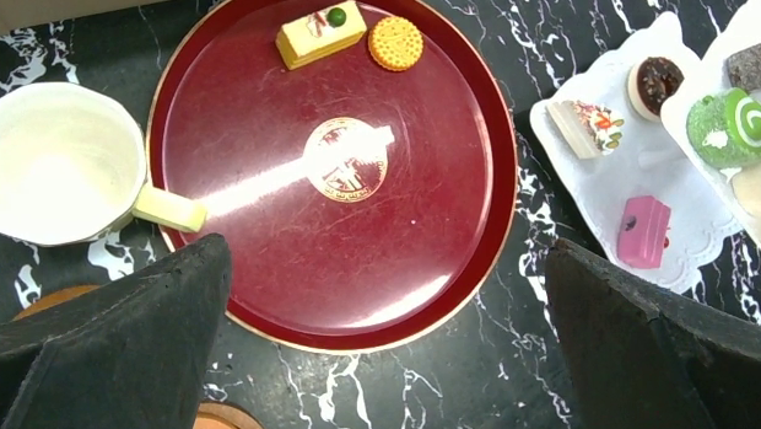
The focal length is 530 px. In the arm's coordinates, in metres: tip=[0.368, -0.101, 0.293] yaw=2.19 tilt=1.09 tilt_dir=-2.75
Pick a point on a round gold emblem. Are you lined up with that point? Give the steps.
Round gold emblem: pixel (344, 155)
Spot straight below the gripper: (246, 258)
Gap right in the image ≈ 0.074 m
Gap up in the image ≈ 0.085 m
Image right, in the arm's axes = (cos(yaw), sin(yaw)) = (cos(2.19), sin(2.19)) = (-0.580, 0.814)
Image up, in the arm's axes = (-sin(yaw), cos(yaw)) = (-0.814, -0.580)
Move = gap right × image right + gap up × image up = 0.074 × (-0.580, 0.814) + 0.085 × (-0.814, -0.580) = (-0.112, 0.011) m
New position = tip + move = (0.368, -0.101) + (-0.112, 0.011) = (0.256, -0.090) m
Distance to move = √((-0.112)² + 0.011²) = 0.113 m
Lined up (within 0.02 m)? 0.113 ≥ 0.02, so no
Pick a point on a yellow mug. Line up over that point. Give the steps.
Yellow mug: pixel (50, 156)
Spot straight below the gripper: (246, 258)
Gap right in the image ≈ -0.114 m
Gap up in the image ≈ 0.048 m
Image right, in the arm's axes = (cos(yaw), sin(yaw)) = (cos(2.19), sin(2.19)) = (-0.580, 0.814)
Image up, in the arm's axes = (-sin(yaw), cos(yaw)) = (-0.814, -0.580)
Move = gap right × image right + gap up × image up = -0.114 × (-0.580, 0.814) + 0.048 × (-0.814, -0.580) = (0.027, -0.121) m
New position = tip + move = (0.368, -0.101) + (0.027, -0.121) = (0.395, -0.222) m
Distance to move = √(0.027² + (-0.121)²) = 0.124 m
Already lined up (within 0.02 m)? 0.124 ≥ 0.02, so no
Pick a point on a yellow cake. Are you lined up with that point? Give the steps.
Yellow cake: pixel (311, 38)
Spot straight below the gripper: (246, 258)
Gap right in the image ≈ 0.035 m
Gap up in the image ≈ 0.166 m
Image right, in the arm's axes = (cos(yaw), sin(yaw)) = (cos(2.19), sin(2.19)) = (-0.580, 0.814)
Image up, in the arm's axes = (-sin(yaw), cos(yaw)) = (-0.814, -0.580)
Move = gap right × image right + gap up × image up = 0.035 × (-0.580, 0.814) + 0.166 × (-0.814, -0.580) = (-0.155, -0.068) m
New position = tip + move = (0.368, -0.101) + (-0.155, -0.068) = (0.213, -0.169) m
Distance to move = √((-0.155)² + (-0.068)²) = 0.169 m
Lined up (within 0.02 m)? 0.169 ≥ 0.02, so no
